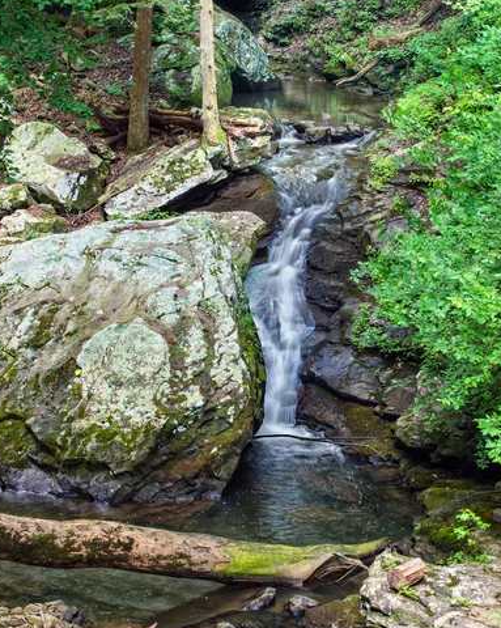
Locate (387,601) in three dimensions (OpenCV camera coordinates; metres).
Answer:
(1.23, 2.56, 6.20)

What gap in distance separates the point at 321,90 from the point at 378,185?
39.0 ft

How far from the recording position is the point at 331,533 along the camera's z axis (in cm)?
870

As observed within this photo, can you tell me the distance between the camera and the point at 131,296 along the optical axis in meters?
10.4

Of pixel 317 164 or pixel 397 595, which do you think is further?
pixel 317 164

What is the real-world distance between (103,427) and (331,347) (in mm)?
4576

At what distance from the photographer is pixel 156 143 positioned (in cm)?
1602

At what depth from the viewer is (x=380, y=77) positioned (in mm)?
23778

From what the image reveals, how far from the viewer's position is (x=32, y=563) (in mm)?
6739

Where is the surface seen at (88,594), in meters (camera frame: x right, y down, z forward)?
(-1.70, 2.94, 7.36)

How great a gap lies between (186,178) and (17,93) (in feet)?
17.5

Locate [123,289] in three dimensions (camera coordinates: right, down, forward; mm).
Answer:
(-1857, -351, 10459)

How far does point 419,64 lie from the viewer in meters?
18.3

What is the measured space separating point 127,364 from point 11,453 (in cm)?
193

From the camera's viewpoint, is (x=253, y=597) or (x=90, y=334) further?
(x=90, y=334)

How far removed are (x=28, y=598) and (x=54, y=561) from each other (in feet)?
2.39

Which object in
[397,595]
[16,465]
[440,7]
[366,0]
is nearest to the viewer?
[397,595]

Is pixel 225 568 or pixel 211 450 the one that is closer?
pixel 225 568

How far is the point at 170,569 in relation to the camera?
6877mm

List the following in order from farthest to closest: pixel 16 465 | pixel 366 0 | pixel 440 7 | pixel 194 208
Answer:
pixel 366 0 → pixel 440 7 → pixel 194 208 → pixel 16 465

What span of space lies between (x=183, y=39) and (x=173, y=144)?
4380 millimetres

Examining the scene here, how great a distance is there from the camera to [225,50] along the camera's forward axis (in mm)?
21529

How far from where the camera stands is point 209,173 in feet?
48.0
